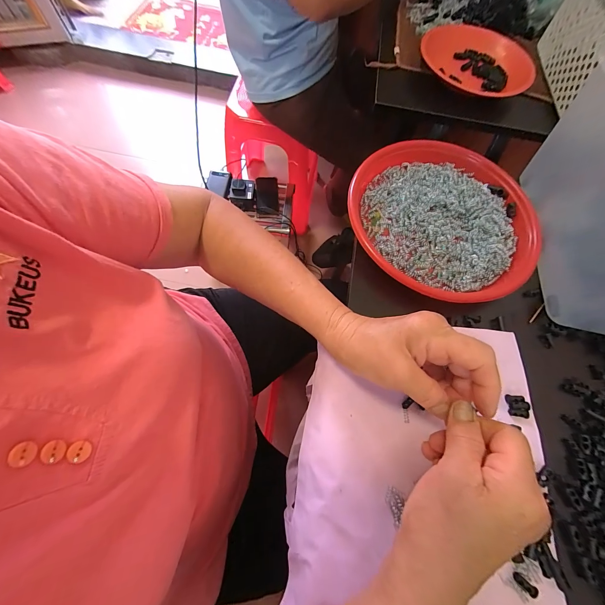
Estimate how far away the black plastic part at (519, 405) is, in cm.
27.3
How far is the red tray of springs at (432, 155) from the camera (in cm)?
34.9
